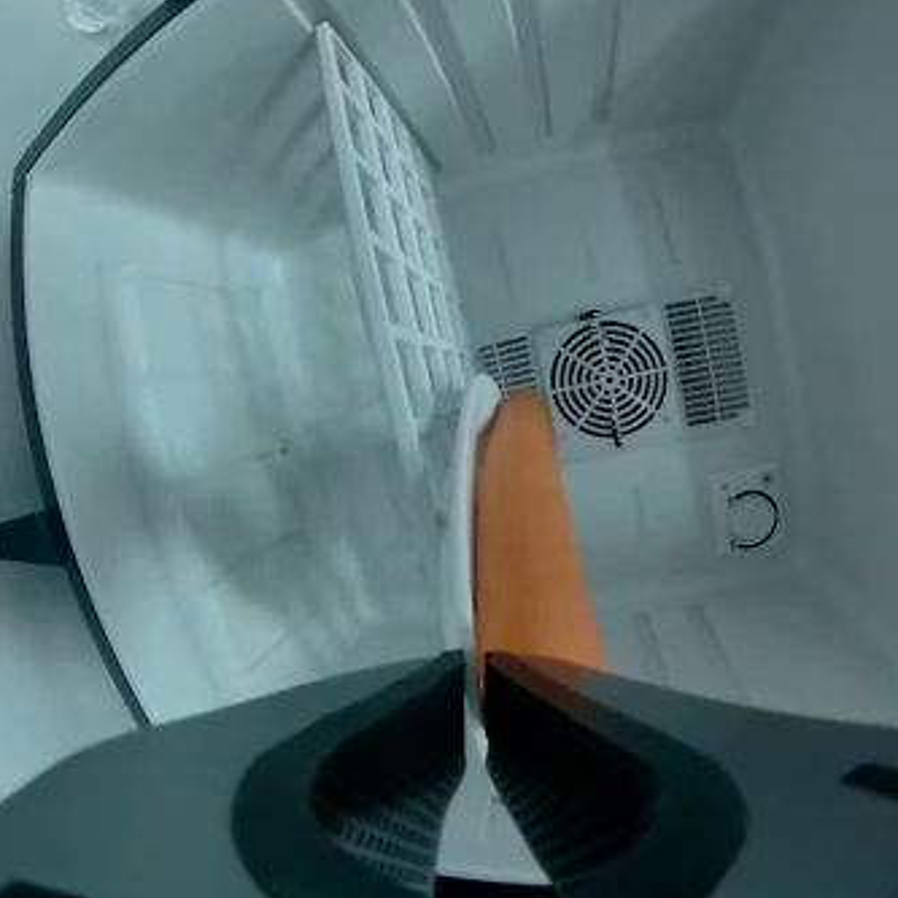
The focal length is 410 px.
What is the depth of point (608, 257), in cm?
25.5
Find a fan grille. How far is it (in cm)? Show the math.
Pixel: (608, 370)
Edges: (562, 348), (656, 411)
Apparent size = sqrt((656 - 562)^2 + (411 - 348)^2) = 113 px
Real size ≈ 7.8 cm
Depth = focal length * real size / apparent size = 410 * 7.8 / 113 = 28.3 cm
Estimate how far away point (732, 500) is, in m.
0.264
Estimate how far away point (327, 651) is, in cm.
29.2
